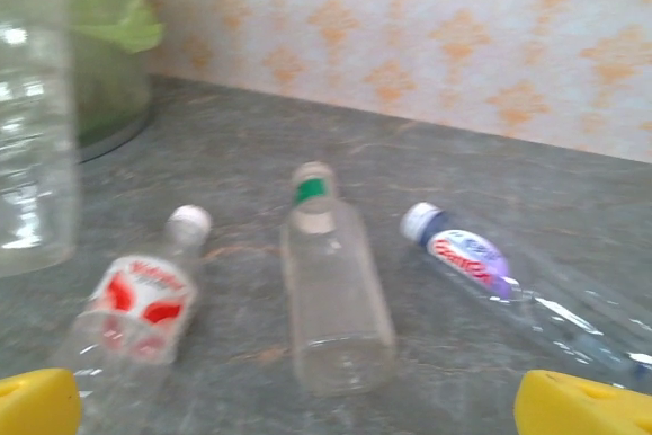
side shift to align with the purple-labelled bottle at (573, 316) = right: 17 centimeters
the purple-labelled bottle camera depth = 27 centimeters
